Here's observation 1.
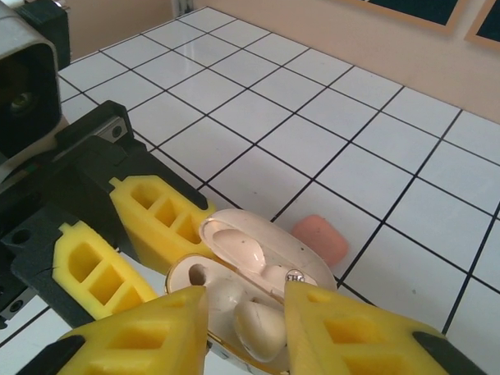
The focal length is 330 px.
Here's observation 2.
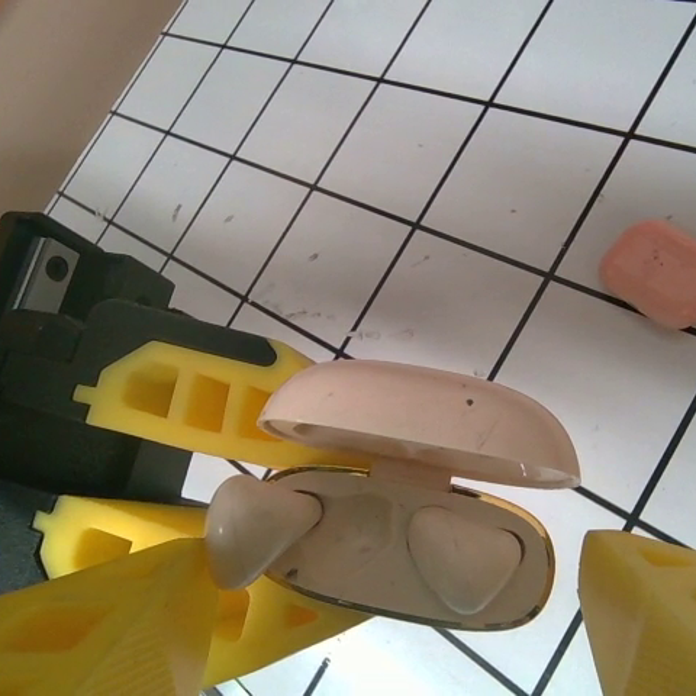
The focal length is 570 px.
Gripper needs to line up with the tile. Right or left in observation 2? right
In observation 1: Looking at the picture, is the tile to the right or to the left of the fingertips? right
